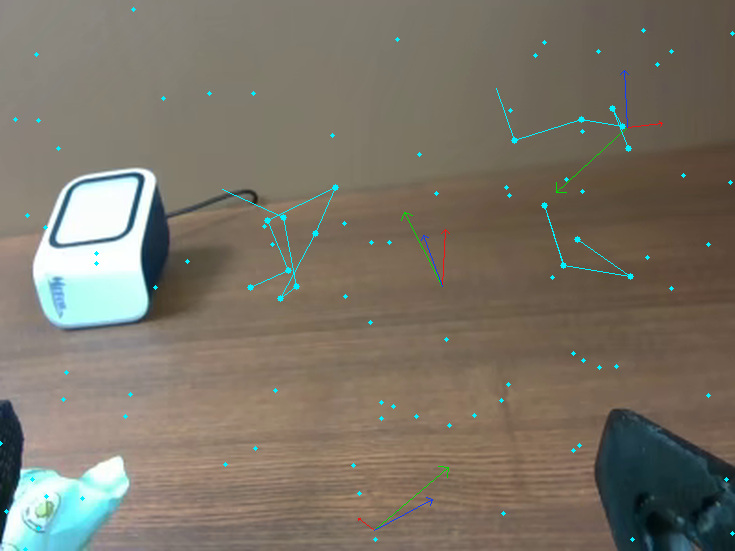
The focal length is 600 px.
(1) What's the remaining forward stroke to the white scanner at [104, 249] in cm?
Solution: 33.5 cm
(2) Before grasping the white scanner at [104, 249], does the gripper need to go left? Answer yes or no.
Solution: yes
